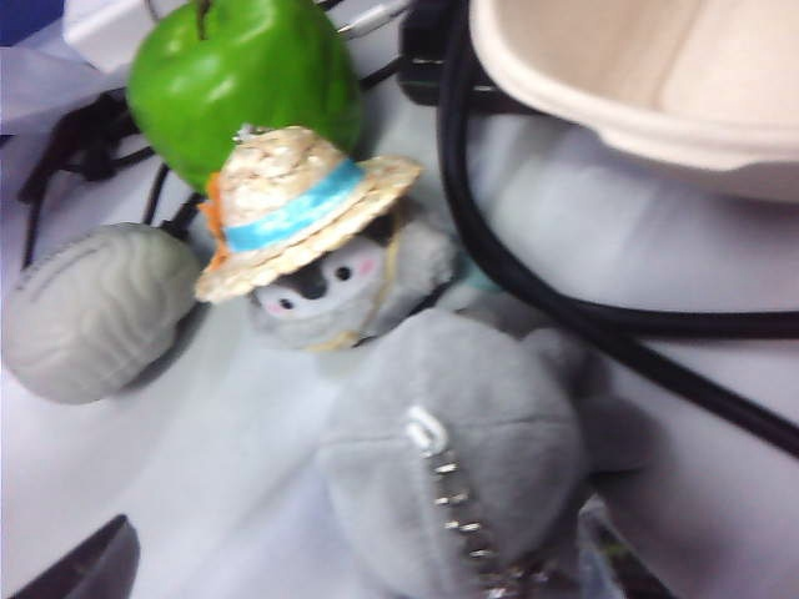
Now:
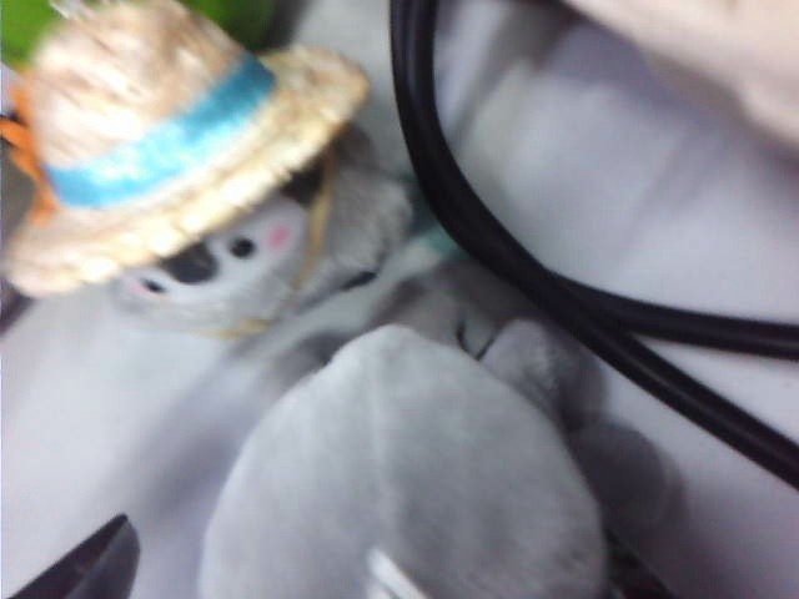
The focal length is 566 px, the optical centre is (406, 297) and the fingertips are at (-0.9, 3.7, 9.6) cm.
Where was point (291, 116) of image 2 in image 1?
[373, 187]
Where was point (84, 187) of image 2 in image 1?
[251, 238]
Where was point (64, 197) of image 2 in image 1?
[237, 247]
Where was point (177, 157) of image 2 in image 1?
[308, 214]
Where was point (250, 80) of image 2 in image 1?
[349, 170]
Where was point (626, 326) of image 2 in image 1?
[619, 330]
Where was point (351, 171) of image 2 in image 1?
[412, 225]
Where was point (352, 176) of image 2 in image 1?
[413, 228]
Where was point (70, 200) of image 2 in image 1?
[241, 248]
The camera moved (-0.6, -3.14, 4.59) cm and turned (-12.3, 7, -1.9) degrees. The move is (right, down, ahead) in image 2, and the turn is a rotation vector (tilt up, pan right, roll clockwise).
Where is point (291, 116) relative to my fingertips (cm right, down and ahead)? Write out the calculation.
Same point in image 1: (373, 187)
Lens distortion: small
Without the rotation = (373, 187) rotated by (12.3, -7, 1.9) degrees = (304, 48)
Parallax in y = 48 - 116 = -68 px
Pixels from centre = 48 - 297 = -249 px
Depth = (focal length · move down - pixels from centre · move ahead) / parallax = (566 · (-3.14) - (-249) · 4.59) / (-68) = (-1777.24 - (-1142.91)) / (-68) = -634.33 / (-68) = 9.3 cm
Right of the camera = (x - centre x) · depth / focal length = (291 - 406) · 9.3 / 566 = -1.9 cm
Down from the camera = (y - centre y) · depth / focal length = (116 - 297) · 9.3 / 566 = -3.0 cm
From the fingertips = (right, down, depth) - fingertips = (-1.9, -3.0, 9.3) - (-0.9, 3.7, 9.6) = (-1.0, -6.7, -0.3) cm
Between the fingers? no
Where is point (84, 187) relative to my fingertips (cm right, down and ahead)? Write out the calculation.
Same point in image 1: (251, 238)
Lens distortion: small
Without the rotation = (251, 238) rotated by (12.3, -7, 1.9) degrees = (168, 98)
Parallax in y = 98 - 187 = -89 px
Pixels from centre = 98 - 297 = -199 px
Depth = (focal length · move down - pixels from centre · move ahead) / parallax = (566 · (-3.14) - (-199) · 4.59) / (-89) = (-1777.24 - (-913.41)) / (-89) = -863.83 / (-89) = 9.7 cm
Right of the camera = (x - centre x) · depth / focal length = (84 - 406) · 9.7 / 566 = -5.5 cm
Down from the camera = (y - centre y) · depth / focal length = (187 - 297) · 9.7 / 566 = -1.9 cm
From the fingertips = (right, down, depth) - fingertips = (-5.5, -1.9, 9.7) - (-0.9, 3.7, 9.6) = (-4.6, -5.6, 0.1) cm
Between the fingers? no
